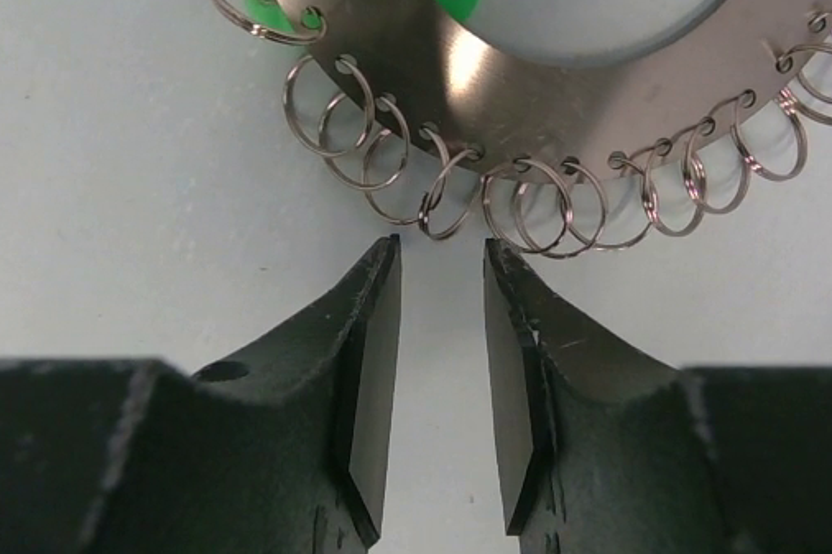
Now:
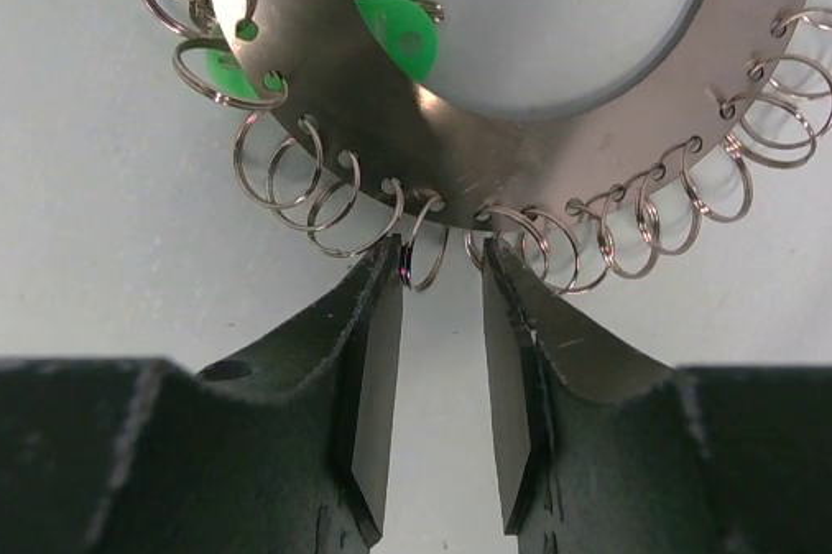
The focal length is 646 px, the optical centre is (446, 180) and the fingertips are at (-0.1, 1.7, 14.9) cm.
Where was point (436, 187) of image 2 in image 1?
[474, 133]
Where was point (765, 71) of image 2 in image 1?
[827, 22]
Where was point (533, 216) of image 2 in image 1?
[572, 170]
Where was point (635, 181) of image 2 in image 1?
[682, 135]
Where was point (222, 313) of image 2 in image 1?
[256, 256]
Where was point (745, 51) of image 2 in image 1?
[807, 0]
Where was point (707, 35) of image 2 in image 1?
out of view
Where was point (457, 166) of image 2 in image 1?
[498, 113]
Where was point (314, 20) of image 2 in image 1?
out of view
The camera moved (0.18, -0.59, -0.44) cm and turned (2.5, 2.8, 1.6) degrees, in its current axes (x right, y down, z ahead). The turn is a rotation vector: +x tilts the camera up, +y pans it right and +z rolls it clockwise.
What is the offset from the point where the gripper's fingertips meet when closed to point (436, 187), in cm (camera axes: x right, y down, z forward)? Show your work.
Match in image 1: (474, 133)
Lens distortion: small
Corrected for the turn = (474, 133) rotated by (-2.5, -2.8, -1.6) degrees = (441, 161)
Shift in y = 161 − 187 = -26 px
Pixels from centre = 161 − 180 = -19 px
Depth = (focal length × move down − pixels from centre × move ahead) ÷ shift = (646 × (-0.59) − (-19) × (-0.44)) ÷ (-26) = (-381.14 − 8.36) ÷ (-26) = -389.5 ÷ (-26) = 15.0 cm
Right of the camera = (x − centre x) × depth ÷ focal length = (436 − 446) × 15.0 ÷ 646 = -0.2 cm
Down from the camera = (y − centre y) × depth ÷ focal length = (187 − 180) × 15.0 ÷ 646 = 0.2 cm
From the fingertips = (right, down, depth) − fingertips = (-0.2, 0.2, 15.0) − (-0.1, 1.7, 14.9) = (-0.1, -1.5, 0.1) cm
Between the fingers? maybe
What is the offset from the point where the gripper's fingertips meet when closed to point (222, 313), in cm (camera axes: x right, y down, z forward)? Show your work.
Match in image 1: (256, 256)
Lens distortion: small
Corrected for the turn = (256, 256) rotated by (-2.5, -2.8, -1.6) degrees = (222, 292)
Shift in y = 292 − 313 = -21 px
Pixels from centre = 292 − 180 = 112 px
Depth = (focal length × move down − pixels from centre × move ahead) ÷ shift = (646 × (-0.59) − 112 × (-0.44)) ÷ (-21) = (-381.14 − (-49.28)) ÷ (-21) = -331.86 ÷ (-21) = 15.8 cm
Right of the camera = (x − centre x) × depth ÷ focal length = (222 − 446) × 15.8 ÷ 646 = -5.5 cm
Down from the camera = (y − centre y) × depth ÷ focal length = (313 − 180) × 15.8 ÷ 646 = 3.3 cm
From the fingertips = (right, down, depth) − fingertips = (-5.5, 3.3, 15.8) − (-0.1, 1.7, 14.9) = (-5.4, 1.6, 0.9) cm
Between the fingers? no
